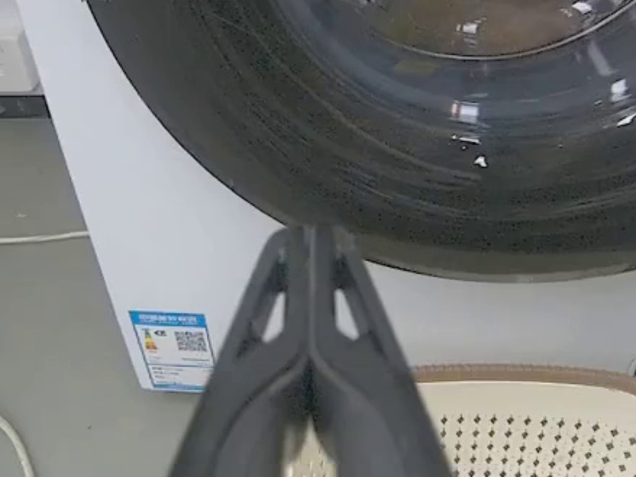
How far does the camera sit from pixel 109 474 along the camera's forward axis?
0.66 metres

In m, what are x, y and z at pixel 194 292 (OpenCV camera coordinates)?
(-0.103, 0.045, 0.592)

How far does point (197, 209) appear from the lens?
0.53m

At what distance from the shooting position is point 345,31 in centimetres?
45.6

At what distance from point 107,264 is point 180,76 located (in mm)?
219

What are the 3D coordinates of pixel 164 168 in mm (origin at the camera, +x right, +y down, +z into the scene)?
(-111, -50, 509)

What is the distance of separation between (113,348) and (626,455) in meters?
0.51

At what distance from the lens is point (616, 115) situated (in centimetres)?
42.5

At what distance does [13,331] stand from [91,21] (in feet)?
1.59

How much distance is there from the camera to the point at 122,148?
1.644ft

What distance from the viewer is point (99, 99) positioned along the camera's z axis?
0.48 metres

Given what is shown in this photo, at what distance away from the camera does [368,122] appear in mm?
450

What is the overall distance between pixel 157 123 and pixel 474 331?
0.30m

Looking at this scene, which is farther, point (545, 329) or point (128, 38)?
point (545, 329)

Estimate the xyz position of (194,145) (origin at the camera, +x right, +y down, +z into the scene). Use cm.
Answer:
(-7.9, -5.9, 45.2)

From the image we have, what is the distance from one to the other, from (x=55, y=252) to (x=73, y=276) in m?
0.06

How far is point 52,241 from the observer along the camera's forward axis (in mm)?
921

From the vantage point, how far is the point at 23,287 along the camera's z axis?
861mm

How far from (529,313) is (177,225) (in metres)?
0.28
